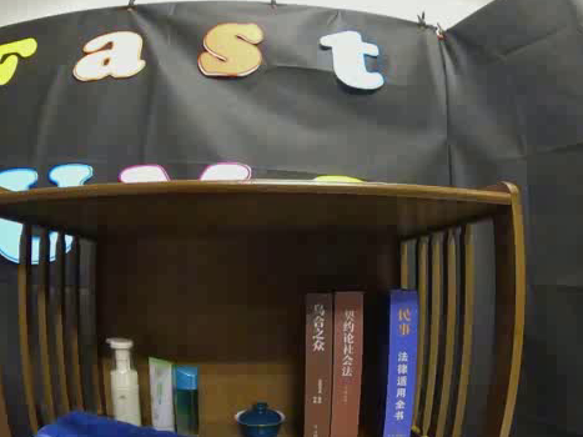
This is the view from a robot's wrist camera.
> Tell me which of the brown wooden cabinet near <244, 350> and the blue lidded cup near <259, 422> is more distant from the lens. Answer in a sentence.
The brown wooden cabinet is further.
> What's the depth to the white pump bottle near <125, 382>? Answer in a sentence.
The white pump bottle near <125, 382> sits about 22.5 in away.
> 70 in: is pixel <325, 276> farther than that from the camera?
nope
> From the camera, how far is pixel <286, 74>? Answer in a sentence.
It's about 53.3 in away.
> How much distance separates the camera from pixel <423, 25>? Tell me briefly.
Roughly 59.5 in.
